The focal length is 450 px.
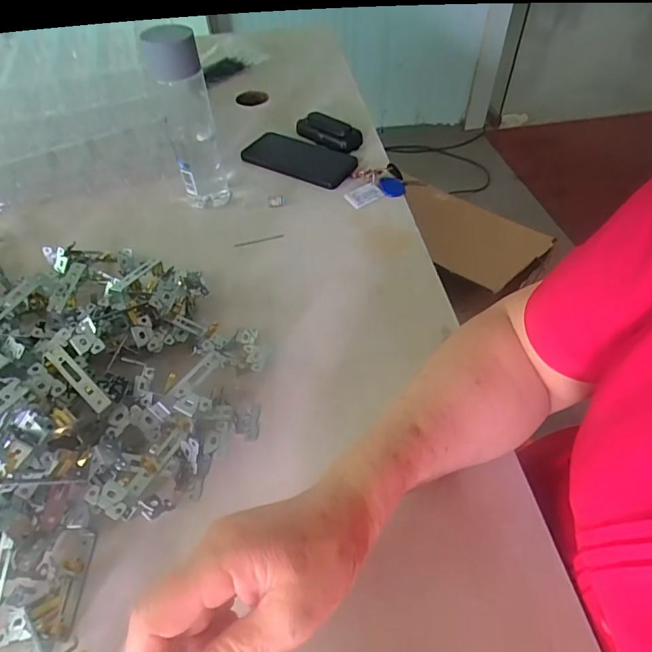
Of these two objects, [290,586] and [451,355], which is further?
[451,355]

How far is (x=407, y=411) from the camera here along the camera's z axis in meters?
0.32

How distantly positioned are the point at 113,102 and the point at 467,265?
125.4cm

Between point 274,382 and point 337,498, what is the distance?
0.610ft

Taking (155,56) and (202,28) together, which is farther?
(202,28)

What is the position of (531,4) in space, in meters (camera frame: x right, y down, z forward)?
(0.933, -1.460, 2.054)

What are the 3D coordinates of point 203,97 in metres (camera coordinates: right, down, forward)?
(-0.140, -0.261, 0.518)

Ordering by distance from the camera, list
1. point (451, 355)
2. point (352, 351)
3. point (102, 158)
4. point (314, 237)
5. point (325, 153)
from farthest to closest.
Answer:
point (325, 153)
point (102, 158)
point (314, 237)
point (352, 351)
point (451, 355)

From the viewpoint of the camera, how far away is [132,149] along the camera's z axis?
62.4 centimetres

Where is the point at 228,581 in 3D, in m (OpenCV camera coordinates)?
(-0.048, 0.126, 0.223)

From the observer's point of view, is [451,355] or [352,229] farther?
[352,229]

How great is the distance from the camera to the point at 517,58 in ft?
7.26

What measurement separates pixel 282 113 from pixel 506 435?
646 mm

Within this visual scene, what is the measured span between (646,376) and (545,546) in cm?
16.9

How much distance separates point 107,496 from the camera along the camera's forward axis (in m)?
0.32

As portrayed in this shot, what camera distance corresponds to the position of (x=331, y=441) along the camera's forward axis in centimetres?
39.9

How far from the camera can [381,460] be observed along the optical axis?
0.29 metres

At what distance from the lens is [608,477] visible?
0.24m

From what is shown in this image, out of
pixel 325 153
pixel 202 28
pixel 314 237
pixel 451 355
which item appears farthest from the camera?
pixel 202 28

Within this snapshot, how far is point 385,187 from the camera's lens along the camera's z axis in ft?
2.08

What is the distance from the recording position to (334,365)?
453 millimetres

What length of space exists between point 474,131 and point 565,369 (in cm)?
261.3

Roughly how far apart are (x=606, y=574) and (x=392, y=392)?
0.23 meters
